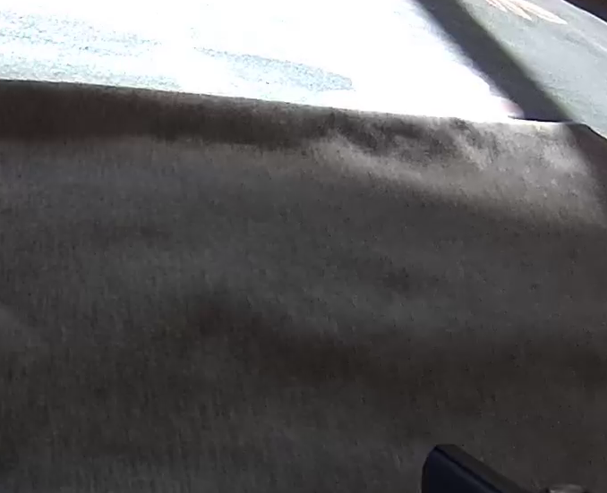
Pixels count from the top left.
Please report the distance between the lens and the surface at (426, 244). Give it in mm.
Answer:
~240 millimetres
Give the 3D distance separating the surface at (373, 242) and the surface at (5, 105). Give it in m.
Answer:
~0.135 metres
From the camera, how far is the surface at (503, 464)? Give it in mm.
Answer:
~184 millimetres
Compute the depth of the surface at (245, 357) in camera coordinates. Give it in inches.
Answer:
~7.0 inches
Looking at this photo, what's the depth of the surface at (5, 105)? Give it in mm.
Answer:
~207 millimetres
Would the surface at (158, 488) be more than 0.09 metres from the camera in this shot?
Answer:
yes
